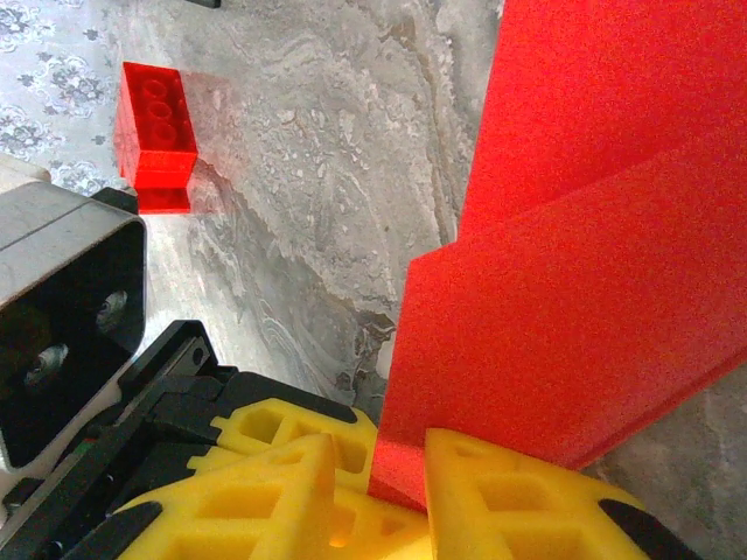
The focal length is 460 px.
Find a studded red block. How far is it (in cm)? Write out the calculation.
Pixel: (154, 134)
Edges: (155, 67), (155, 212)
Size in pixels = 212 - 67 = 145 px
Physical size ≈ 9.0 cm
Depth = focal length * physical size / size in pixels = 460 * 9.0 / 145 = 28.6 cm
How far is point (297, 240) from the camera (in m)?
0.18
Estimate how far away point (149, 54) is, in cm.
34.6
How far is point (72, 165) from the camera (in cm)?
54.3
